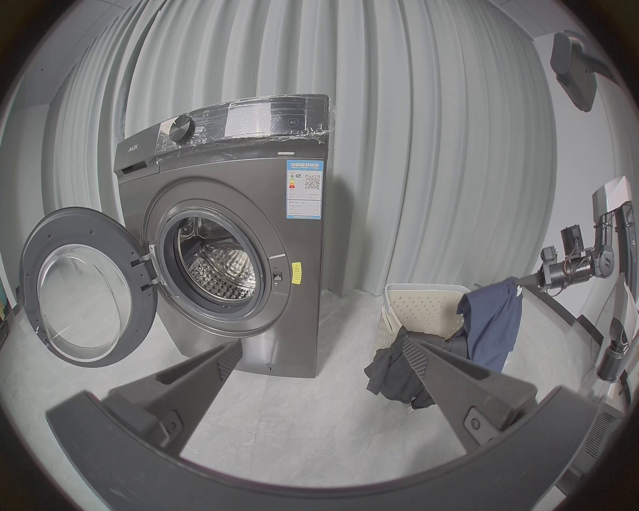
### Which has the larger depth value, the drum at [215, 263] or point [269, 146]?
the drum at [215, 263]

